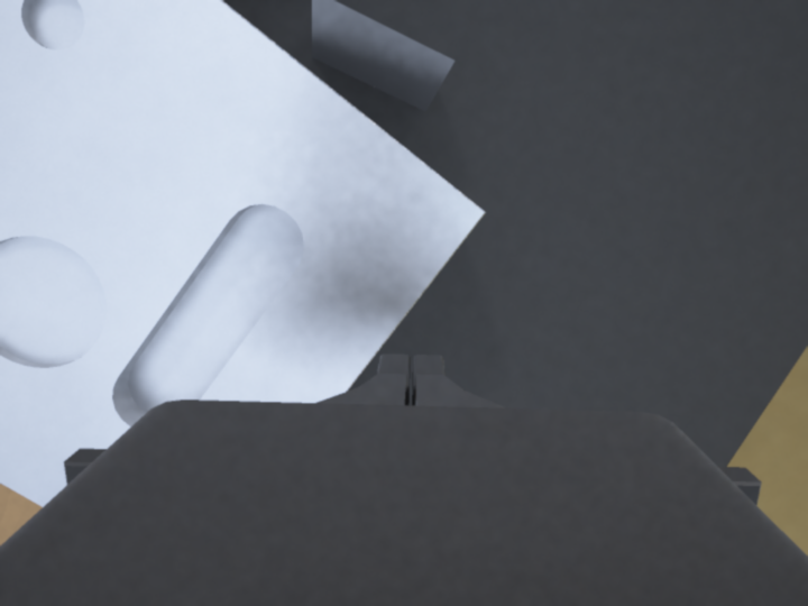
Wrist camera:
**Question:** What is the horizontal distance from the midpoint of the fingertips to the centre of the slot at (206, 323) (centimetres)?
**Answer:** 7 centimeters

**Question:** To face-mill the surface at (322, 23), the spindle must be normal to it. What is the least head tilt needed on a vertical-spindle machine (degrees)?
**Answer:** 76°

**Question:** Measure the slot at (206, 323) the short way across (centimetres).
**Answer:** 3 centimeters

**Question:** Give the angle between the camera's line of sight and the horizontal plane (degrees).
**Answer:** 78°

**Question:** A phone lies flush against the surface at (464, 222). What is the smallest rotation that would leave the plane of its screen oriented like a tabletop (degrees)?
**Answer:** 0°

